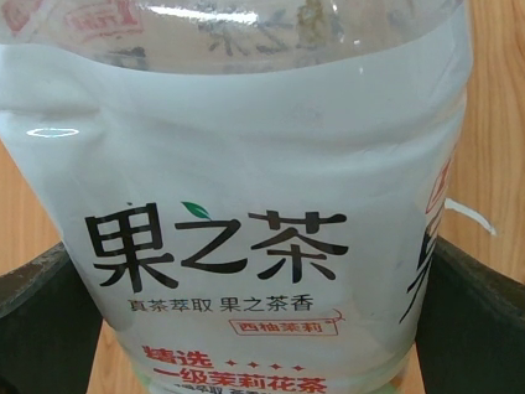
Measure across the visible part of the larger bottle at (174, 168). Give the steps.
True span ≈ 7.0 cm
Opposite edges: (21, 168), (448, 168)
Span in pixels = 448 - 21 = 427 px
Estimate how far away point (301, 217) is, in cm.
8.5
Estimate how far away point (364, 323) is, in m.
0.105
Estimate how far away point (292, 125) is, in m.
0.074
